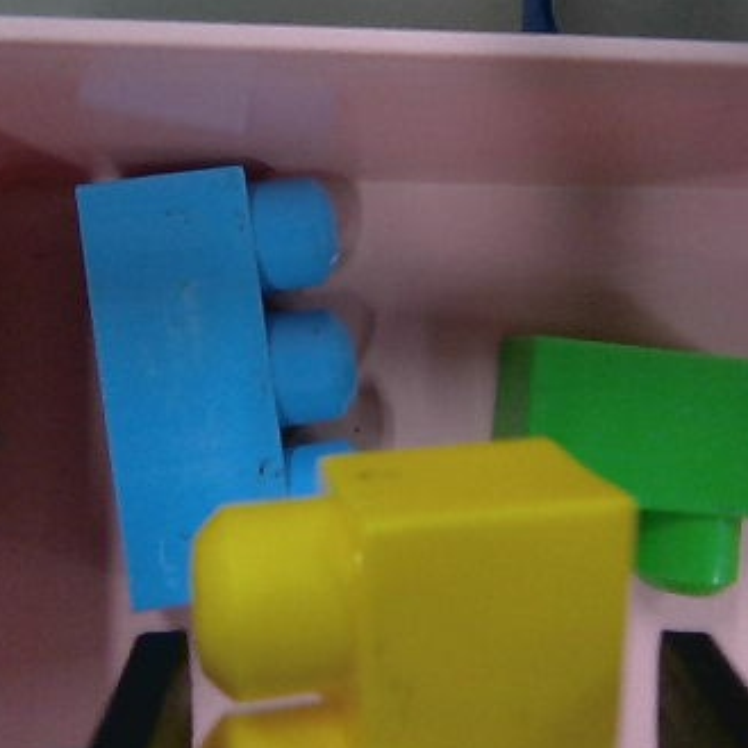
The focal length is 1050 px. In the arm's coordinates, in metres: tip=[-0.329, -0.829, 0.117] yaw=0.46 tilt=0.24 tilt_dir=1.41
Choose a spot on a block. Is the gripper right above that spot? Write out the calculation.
Block: at (442, 599)
Spot straight below the gripper: (435, 668)
Error right in the image ≈ -0.003 m
Error up in the image ≈ 0.014 m
Image right, in the arm's axes = (cos(yaw), sin(yaw)) = (cos(0.46), sin(0.46)) = (0.896, 0.444)
Image up, in the arm's axes = (-sin(yaw), cos(yaw)) = (-0.444, 0.896)
Move = error right × image right + error up × image up = -0.003 × (0.896, 0.444) + 0.014 × (-0.444, 0.896) = (-0.009, 0.011) m
Target = tip + move = (-0.329, -0.829) + (-0.009, 0.011) = (-0.338, -0.818) m
Length of the move = √((-0.009)² + 0.011²) = 0.014 m
Lined up (within 0.02 m)? 0.014 < 0.02, so yes
